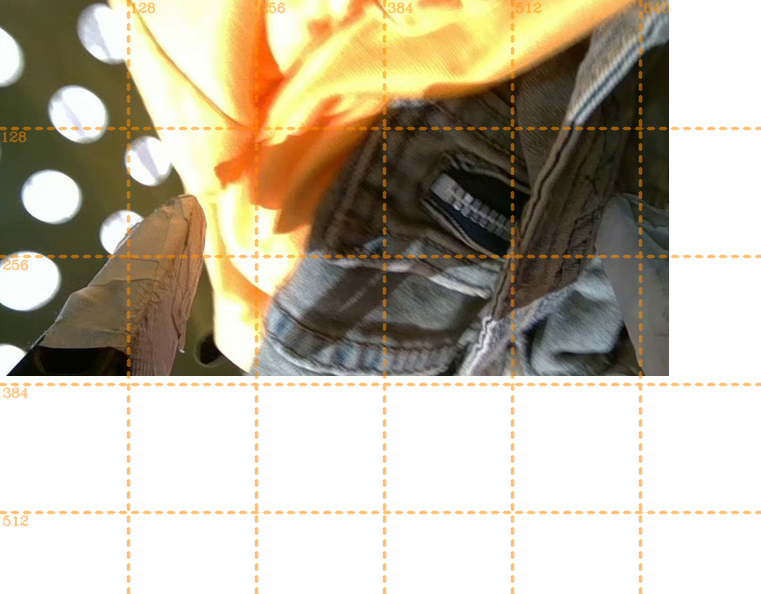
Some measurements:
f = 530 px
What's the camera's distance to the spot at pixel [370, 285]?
About 12.9cm
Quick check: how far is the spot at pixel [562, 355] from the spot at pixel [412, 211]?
About 6.2cm
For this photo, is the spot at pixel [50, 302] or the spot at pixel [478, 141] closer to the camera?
The spot at pixel [478, 141]
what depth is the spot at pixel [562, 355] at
About 14.0cm
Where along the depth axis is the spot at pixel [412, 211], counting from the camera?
About 12.7cm
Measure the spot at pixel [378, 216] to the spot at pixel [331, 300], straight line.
About 2.4cm
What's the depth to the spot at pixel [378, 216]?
About 12.6cm
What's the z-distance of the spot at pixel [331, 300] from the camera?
About 12.8cm
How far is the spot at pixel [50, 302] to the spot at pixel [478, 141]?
About 13.4cm
